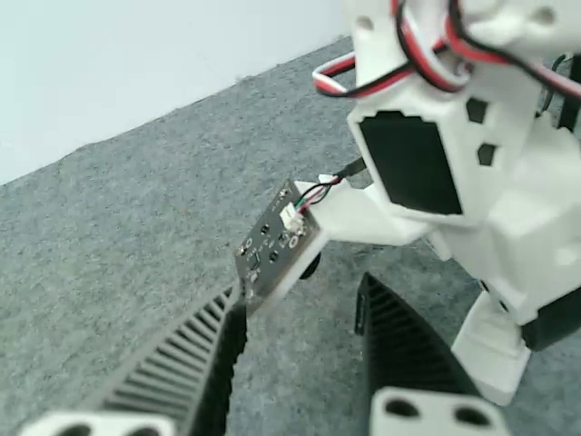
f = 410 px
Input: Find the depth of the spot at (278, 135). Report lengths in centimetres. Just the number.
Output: 37
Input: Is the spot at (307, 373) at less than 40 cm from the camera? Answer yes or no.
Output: Yes.
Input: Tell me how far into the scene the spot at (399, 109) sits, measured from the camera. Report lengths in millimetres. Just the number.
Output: 108
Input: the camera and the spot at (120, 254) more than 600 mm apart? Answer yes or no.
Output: No.
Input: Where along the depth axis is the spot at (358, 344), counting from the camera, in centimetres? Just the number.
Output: 23
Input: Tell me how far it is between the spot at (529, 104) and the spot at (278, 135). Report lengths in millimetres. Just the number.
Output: 278
